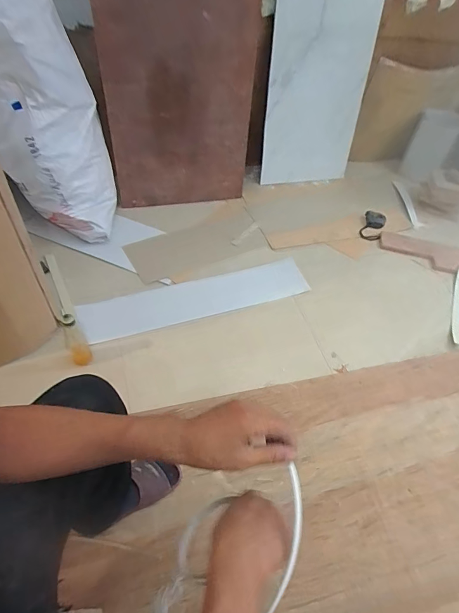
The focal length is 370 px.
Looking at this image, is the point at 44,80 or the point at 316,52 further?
the point at 316,52

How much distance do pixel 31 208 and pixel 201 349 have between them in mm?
760

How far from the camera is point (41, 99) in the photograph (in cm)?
105.0

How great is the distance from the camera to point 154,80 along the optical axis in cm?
123.2

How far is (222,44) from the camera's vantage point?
1236 mm

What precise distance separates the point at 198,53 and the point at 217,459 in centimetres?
123.7

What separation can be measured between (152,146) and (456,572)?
1518mm

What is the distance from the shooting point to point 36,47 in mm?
977

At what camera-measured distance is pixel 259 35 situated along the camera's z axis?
1.32 m

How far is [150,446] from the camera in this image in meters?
0.39

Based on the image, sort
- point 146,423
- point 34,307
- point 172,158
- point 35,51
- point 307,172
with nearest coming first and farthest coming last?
1. point 146,423
2. point 34,307
3. point 35,51
4. point 172,158
5. point 307,172

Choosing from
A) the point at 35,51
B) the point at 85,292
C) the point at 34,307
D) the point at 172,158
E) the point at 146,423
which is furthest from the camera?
the point at 172,158

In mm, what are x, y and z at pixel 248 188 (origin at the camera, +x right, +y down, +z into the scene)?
(81, -496, 1655)

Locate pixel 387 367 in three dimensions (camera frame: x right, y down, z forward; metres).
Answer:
(0.471, 0.188, 1.109)

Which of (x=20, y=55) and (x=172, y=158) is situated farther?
(x=172, y=158)

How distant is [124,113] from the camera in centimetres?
127.8

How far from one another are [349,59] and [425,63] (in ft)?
1.07

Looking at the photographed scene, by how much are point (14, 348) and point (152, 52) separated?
3.114 feet

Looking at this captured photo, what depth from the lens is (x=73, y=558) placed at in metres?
0.70

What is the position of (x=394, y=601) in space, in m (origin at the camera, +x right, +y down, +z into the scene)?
(0.347, 0.623, 0.731)

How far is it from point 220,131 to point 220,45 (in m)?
0.25

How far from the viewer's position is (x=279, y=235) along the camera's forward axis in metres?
1.47

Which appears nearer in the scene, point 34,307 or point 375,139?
point 34,307
